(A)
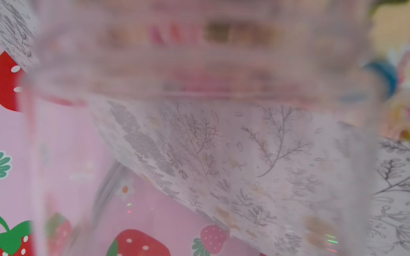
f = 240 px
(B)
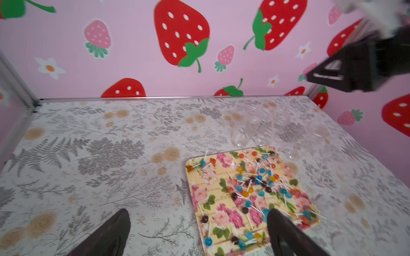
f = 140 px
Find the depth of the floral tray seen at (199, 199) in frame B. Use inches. Somewhere near 13.1 in.
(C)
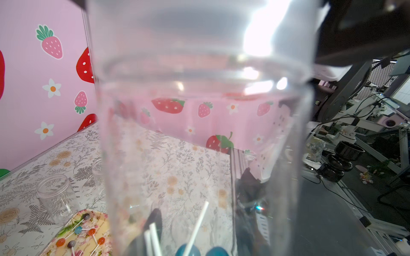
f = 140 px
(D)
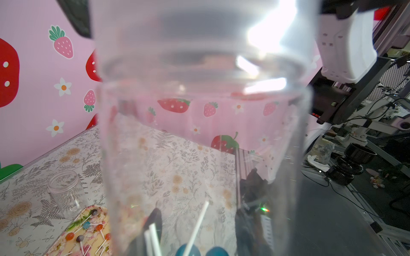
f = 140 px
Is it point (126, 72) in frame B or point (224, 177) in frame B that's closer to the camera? The closer one is point (224, 177) in frame B.
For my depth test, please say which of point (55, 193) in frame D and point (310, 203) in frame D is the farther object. My answer is point (310, 203) in frame D.
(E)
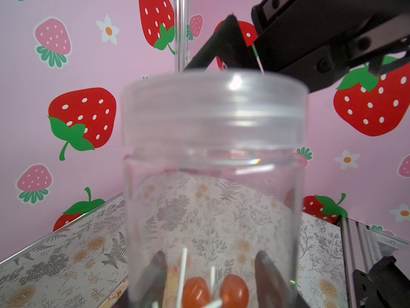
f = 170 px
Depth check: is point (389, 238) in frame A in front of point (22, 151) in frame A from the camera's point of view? yes
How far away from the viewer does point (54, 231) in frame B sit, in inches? That's 10.5 in.
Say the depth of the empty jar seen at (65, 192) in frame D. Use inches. Roughly 16.2 in.
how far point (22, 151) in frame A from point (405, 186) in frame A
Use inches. They're about 20.6 in apart.
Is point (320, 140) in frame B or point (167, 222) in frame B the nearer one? That would be point (167, 222) in frame B.
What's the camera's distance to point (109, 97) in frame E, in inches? Roughly 21.9 in.
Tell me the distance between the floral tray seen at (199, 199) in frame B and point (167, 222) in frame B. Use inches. My estimate is 3.2 in.
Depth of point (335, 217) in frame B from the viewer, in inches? Estimated at 14.0 in.
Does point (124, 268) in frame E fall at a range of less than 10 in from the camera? no
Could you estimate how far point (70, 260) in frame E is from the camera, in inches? The depth is 16.9 in.
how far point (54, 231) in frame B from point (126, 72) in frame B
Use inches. That's roughly 15.7 in.
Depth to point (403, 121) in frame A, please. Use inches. Roughly 4.0 in.
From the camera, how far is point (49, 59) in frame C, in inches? The depth is 19.5 in.
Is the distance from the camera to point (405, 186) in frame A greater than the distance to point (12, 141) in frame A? no
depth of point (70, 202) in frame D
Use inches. Roughly 15.8 in.
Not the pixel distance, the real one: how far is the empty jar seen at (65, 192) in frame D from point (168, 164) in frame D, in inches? 12.0 in or so.
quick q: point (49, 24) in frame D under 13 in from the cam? no
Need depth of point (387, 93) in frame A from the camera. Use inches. That's 3.7 in.
